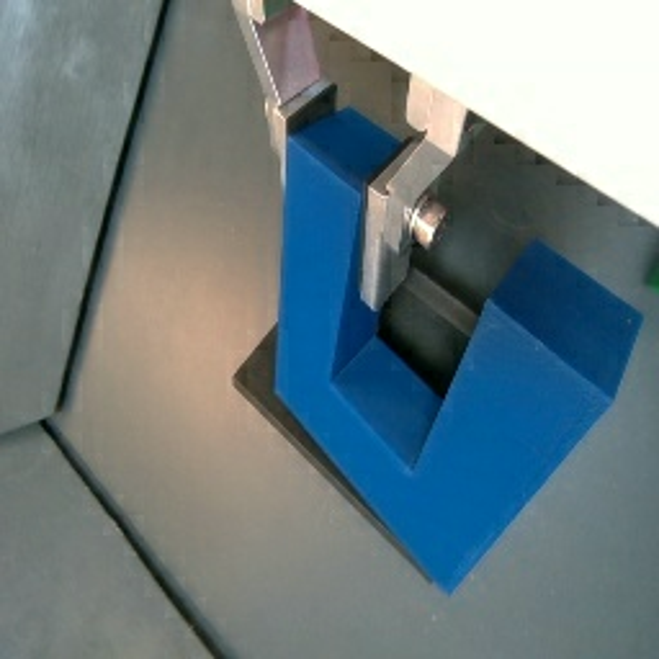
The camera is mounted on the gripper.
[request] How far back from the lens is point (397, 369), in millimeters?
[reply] Roughly 166 millimeters.
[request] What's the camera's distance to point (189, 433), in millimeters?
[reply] It's about 271 millimeters away.
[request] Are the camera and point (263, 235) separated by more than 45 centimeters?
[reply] no
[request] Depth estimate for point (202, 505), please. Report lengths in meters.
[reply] It's 0.27 meters away.
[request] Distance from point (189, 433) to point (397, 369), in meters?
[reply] I get 0.17 meters.
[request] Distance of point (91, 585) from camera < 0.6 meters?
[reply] yes
